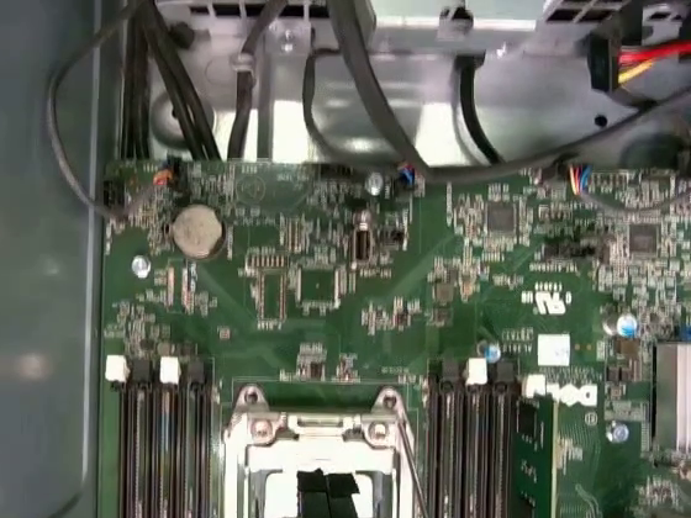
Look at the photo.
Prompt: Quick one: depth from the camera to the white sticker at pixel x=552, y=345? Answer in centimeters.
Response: 19.7 cm

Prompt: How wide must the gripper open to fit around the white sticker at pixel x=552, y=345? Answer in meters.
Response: 0.013 m

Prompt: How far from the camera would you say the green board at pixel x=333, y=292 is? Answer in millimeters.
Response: 199 mm

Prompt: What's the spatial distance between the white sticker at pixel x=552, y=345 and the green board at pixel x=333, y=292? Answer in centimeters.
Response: 9.1 cm

